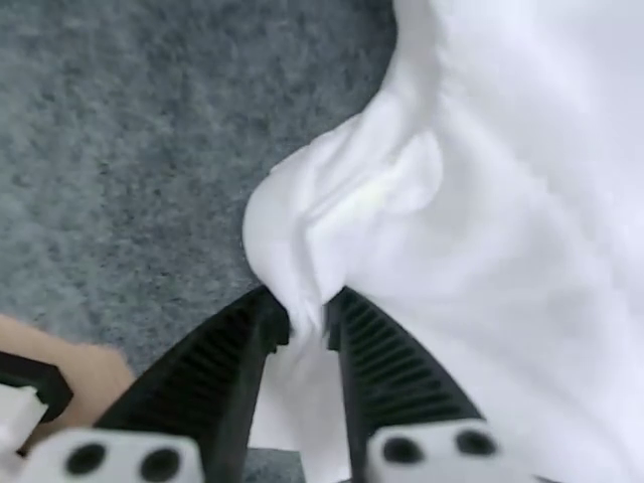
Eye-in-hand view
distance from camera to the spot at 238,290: 12 centimeters
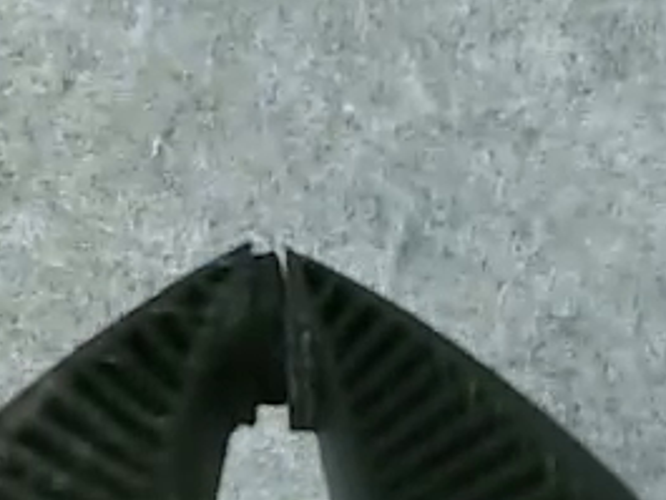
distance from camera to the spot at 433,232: 24 centimeters
